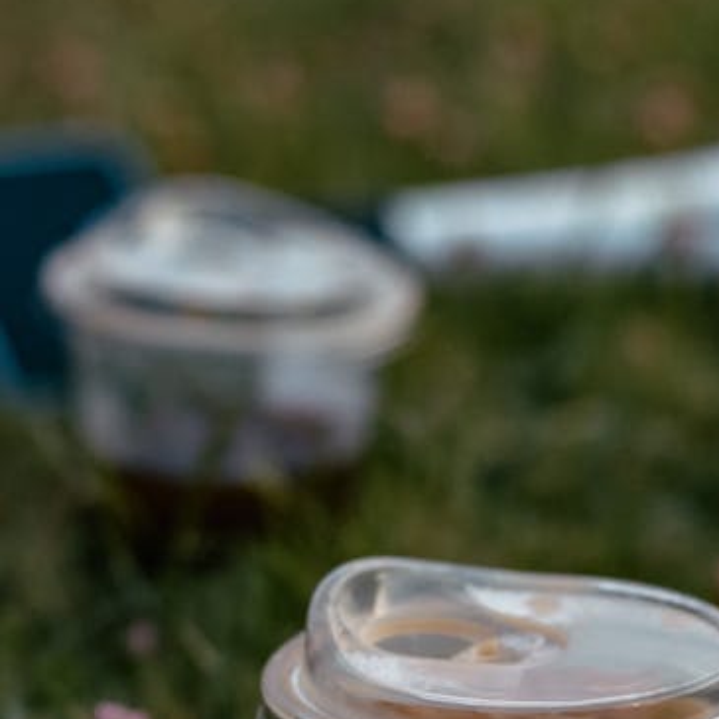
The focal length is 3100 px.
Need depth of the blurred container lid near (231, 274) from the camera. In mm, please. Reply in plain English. In this image, the depth of the blurred container lid near (231, 274) is roughly 875 millimetres.
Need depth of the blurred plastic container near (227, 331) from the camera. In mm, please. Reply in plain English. In this image, the depth of the blurred plastic container near (227, 331) is roughly 853 millimetres.
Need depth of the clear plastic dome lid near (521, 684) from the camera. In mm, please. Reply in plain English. In this image, the depth of the clear plastic dome lid near (521, 684) is roughly 550 millimetres.
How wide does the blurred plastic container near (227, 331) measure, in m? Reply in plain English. Measured across, the blurred plastic container near (227, 331) comes to 0.098 metres.
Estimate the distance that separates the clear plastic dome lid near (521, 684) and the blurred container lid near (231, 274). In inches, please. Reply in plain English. The segment joining the clear plastic dome lid near (521, 684) and the blurred container lid near (231, 274) has a length of 13.9 inches.
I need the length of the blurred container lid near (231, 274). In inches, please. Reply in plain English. In real life, the blurred container lid near (231, 274) is about 4.2 inches long.
